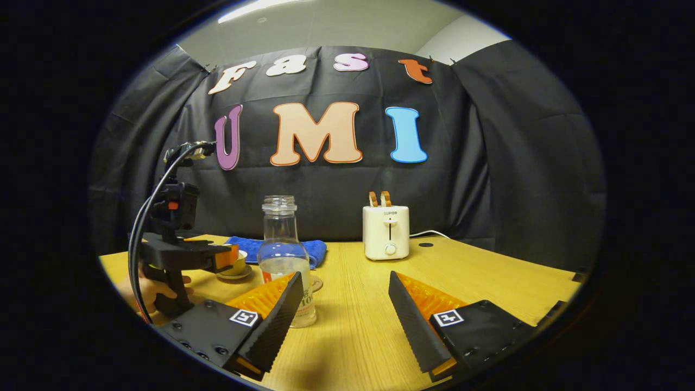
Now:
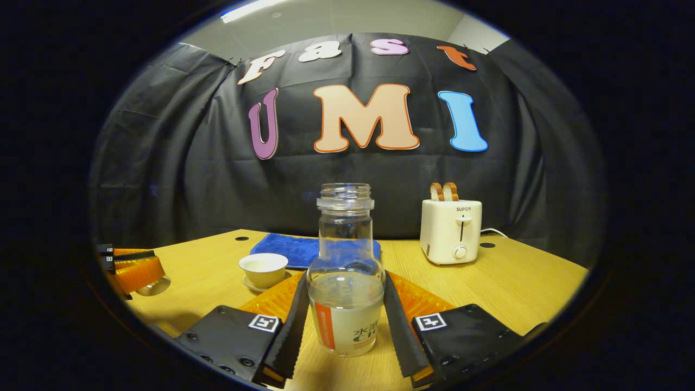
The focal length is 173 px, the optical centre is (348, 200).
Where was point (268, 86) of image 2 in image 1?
[235, 99]
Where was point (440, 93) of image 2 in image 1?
[387, 109]
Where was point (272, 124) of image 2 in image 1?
[235, 137]
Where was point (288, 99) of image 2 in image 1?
[250, 114]
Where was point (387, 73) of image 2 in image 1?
[342, 90]
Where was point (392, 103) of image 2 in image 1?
[341, 121]
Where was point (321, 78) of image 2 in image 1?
[282, 94]
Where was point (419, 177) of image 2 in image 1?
[362, 186]
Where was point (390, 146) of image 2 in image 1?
[335, 160]
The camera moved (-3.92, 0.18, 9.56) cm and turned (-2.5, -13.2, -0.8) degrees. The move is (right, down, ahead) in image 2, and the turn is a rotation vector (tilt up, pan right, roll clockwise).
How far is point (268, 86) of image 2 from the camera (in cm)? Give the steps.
Same point in image 1: (235, 99)
Lens distortion: too large to triangulate
Depth by eye ≈ 62.0 cm
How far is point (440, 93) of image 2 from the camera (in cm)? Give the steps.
Same point in image 1: (387, 109)
Lens distortion: too large to triangulate
Depth by eye ≈ 49.8 cm
